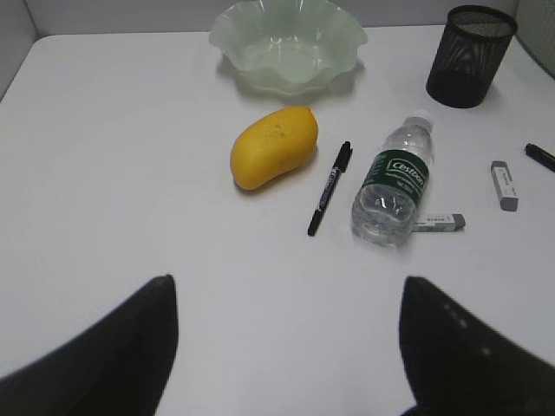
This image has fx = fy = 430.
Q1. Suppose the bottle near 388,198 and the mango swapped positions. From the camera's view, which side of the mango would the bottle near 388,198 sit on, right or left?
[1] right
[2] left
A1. 2

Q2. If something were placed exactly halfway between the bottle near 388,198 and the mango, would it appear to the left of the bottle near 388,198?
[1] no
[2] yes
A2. 2

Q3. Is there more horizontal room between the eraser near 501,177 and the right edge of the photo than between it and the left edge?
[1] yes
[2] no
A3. 2

